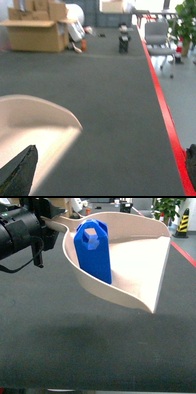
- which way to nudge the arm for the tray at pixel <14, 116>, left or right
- left
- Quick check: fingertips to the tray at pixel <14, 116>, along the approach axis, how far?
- around 20.9 centimeters
